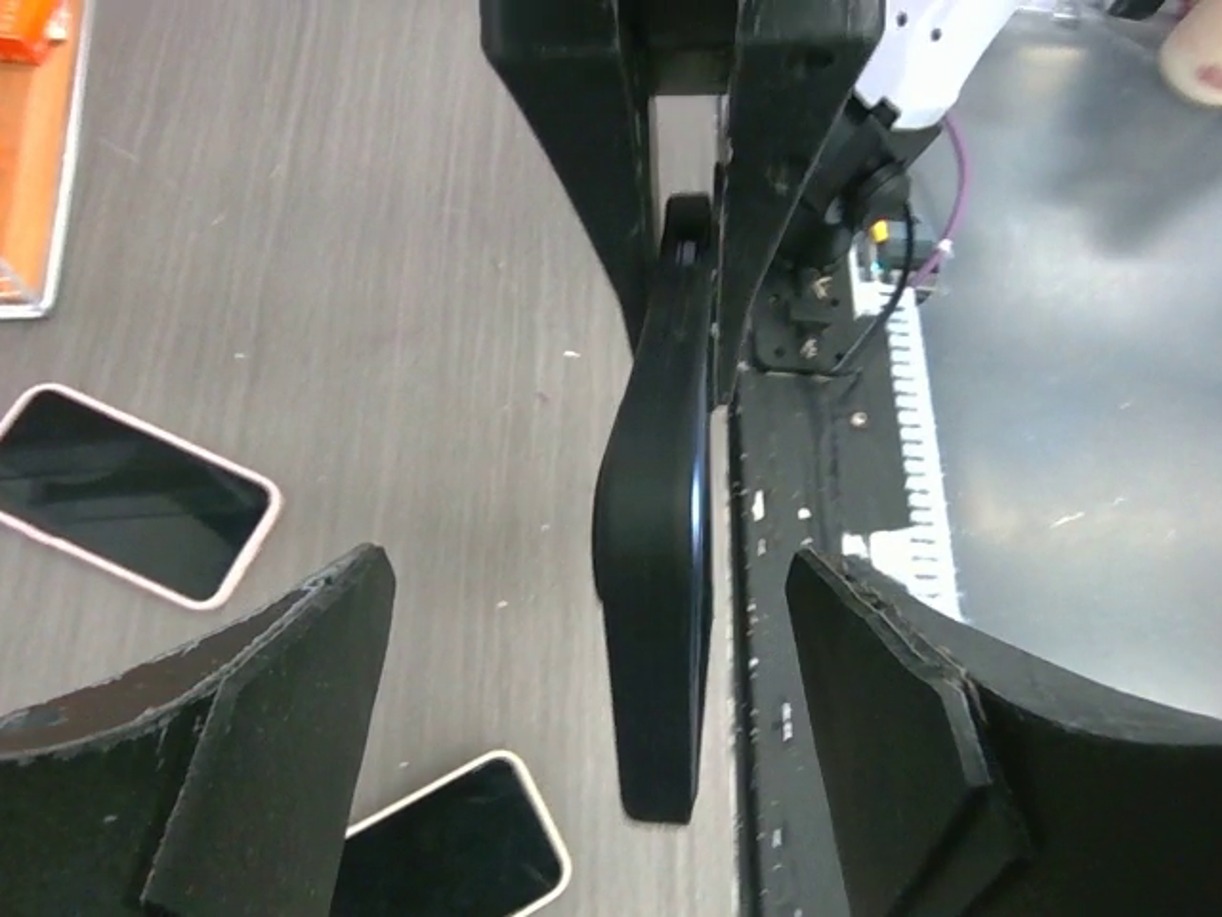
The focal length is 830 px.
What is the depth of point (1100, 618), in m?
0.50
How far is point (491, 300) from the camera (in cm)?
51.7
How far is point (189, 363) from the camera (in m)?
0.47
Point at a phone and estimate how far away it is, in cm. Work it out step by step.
Location: (121, 495)
Edge pixels: (88, 561), (150, 426)
Size in the image = √((150 - 88)² + (561 - 426)²) = 149 px
Actual size ≈ 7.7 cm
Distance from the camera = focal length × actual size / size in the image = 830 × 7.7 / 149 = 42.9 cm
